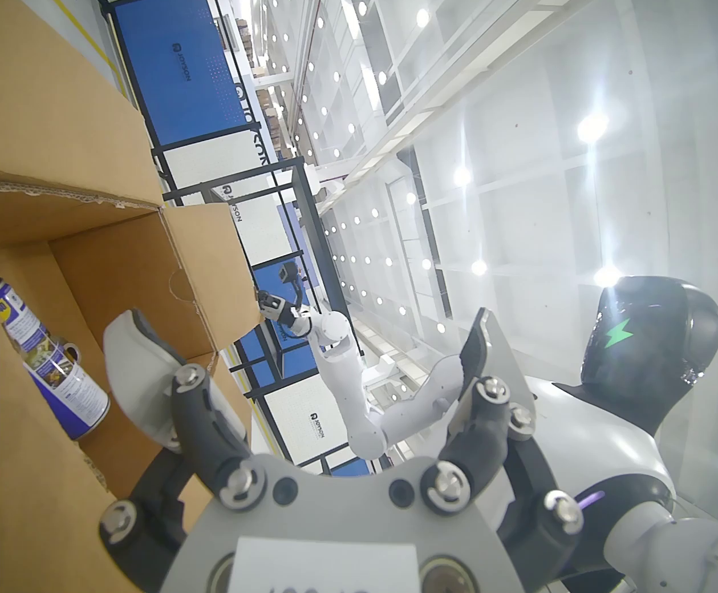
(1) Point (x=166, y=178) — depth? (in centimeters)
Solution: 253.6 cm.
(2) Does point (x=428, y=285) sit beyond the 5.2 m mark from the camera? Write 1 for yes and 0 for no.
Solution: 1
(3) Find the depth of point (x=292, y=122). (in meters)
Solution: 7.512 m.
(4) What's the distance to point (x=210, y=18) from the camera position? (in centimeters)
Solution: 233.9 cm.
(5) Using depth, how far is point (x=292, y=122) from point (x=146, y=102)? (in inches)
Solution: 235.4 in.
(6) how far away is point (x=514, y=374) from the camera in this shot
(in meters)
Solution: 0.095 m.
